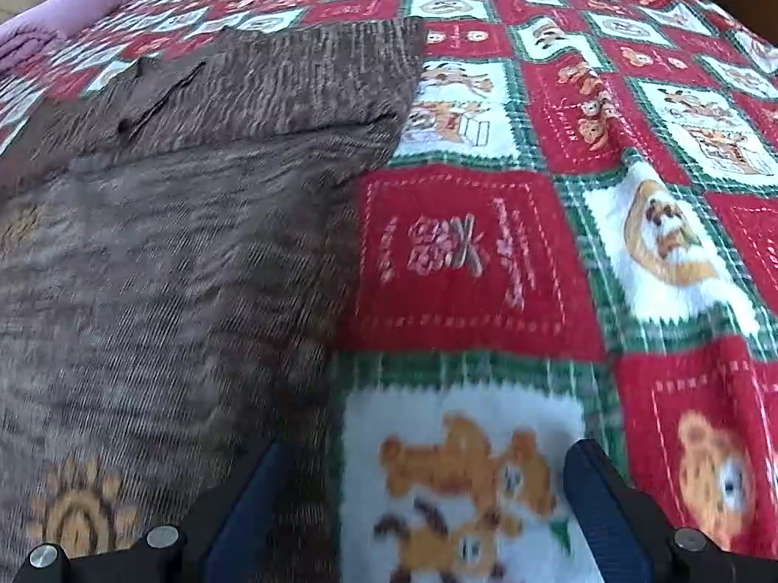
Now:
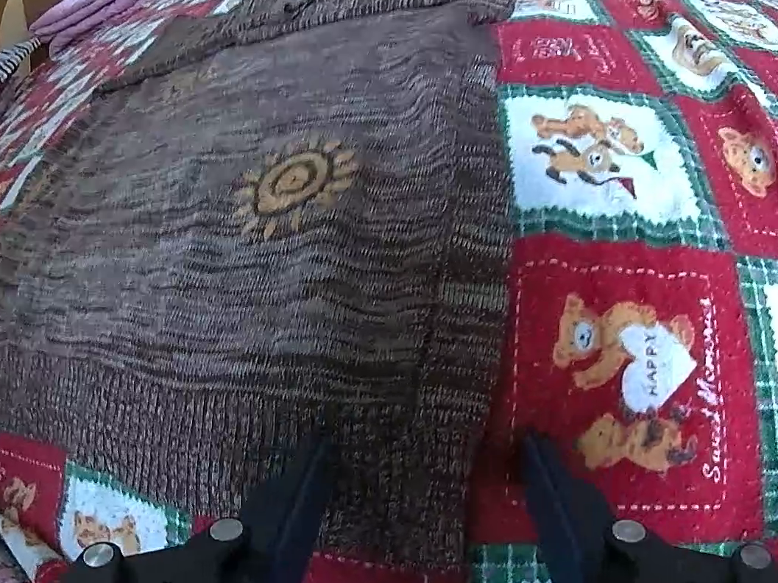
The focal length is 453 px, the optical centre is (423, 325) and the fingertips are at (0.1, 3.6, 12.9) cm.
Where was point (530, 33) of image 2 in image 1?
[412, 203]
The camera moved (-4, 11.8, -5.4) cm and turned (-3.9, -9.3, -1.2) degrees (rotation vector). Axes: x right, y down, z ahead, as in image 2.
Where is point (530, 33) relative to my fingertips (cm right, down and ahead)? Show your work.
Match in image 1: (412, 203)
Lens distortion: too large to triangulate
Depth by eye ≈ 23.3 cm
Right of the camera ≈ 6.6 cm
Down from the camera ≈ -18.1 cm
Offset = (right, down, depth) − fingertips = (6.6, -18.1, 23.3) − (0.1, 3.6, 12.9) = (6.5, -21.7, 10.4) cm
If I closed now, would that point be between the fingertips? no
